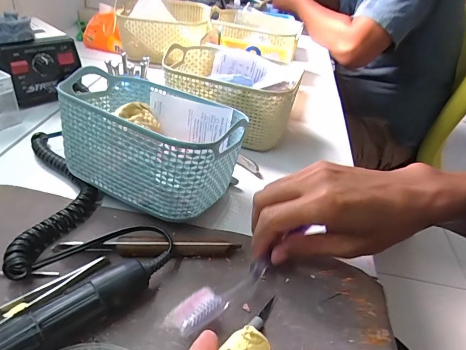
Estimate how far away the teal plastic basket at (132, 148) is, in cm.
34.6
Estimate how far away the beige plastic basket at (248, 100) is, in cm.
46.9
